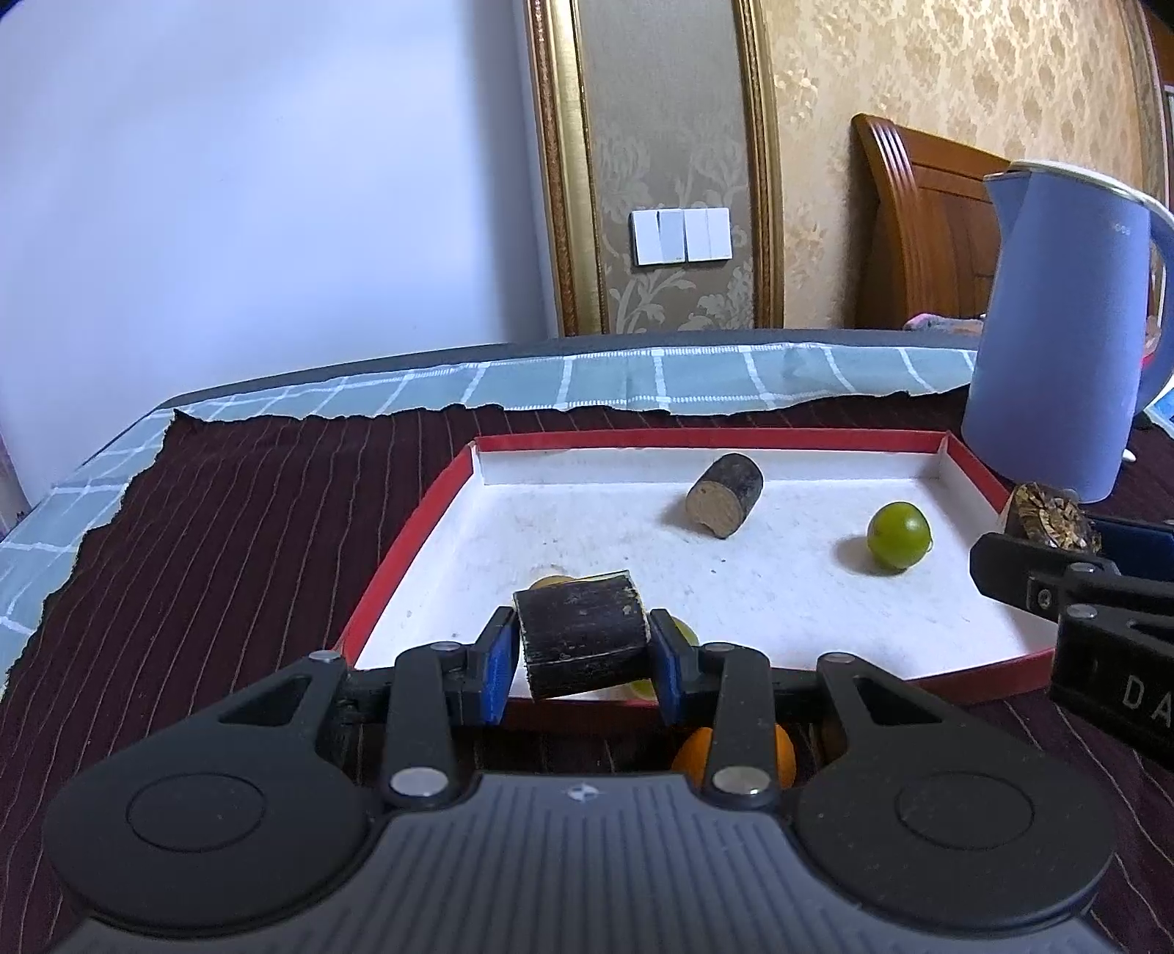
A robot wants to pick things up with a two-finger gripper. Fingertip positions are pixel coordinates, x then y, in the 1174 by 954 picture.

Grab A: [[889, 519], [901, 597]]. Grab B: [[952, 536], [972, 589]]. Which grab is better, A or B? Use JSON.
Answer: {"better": "A", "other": "misses"}

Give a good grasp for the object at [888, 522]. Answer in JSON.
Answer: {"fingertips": [[849, 546], [938, 558]]}

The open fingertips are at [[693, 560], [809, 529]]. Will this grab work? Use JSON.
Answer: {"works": false, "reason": "misses"}

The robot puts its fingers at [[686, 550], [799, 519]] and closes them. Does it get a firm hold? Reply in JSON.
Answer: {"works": false, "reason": "slips"}

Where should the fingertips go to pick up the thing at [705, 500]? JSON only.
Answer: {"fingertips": [[671, 506], [779, 512]]}

